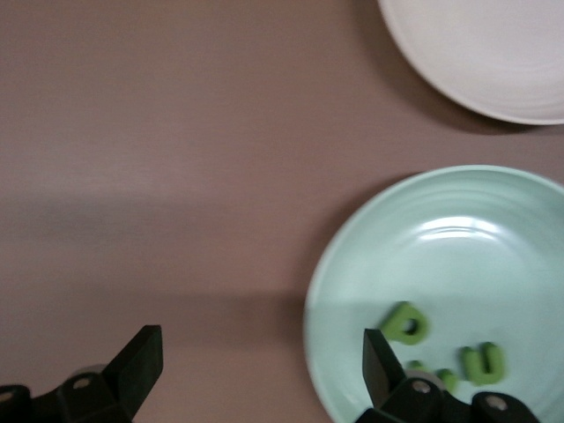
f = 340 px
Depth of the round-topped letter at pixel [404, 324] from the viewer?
8.7 inches
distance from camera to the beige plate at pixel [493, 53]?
8.5 inches
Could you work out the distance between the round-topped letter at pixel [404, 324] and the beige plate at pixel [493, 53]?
7.2 inches
